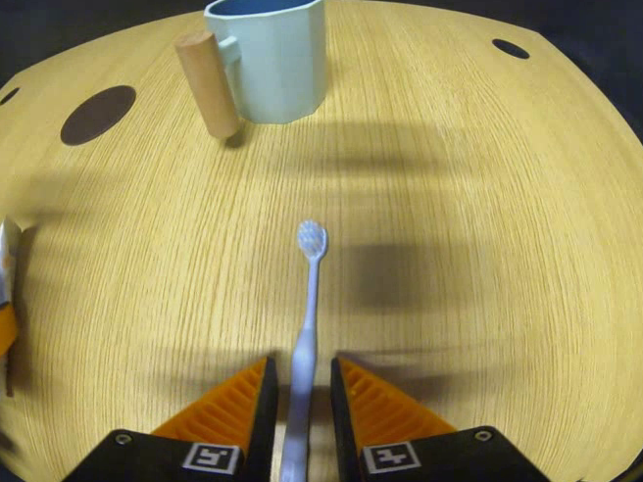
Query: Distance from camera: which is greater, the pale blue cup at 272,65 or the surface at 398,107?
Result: surface at 398,107
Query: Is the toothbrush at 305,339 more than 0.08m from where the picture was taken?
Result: yes
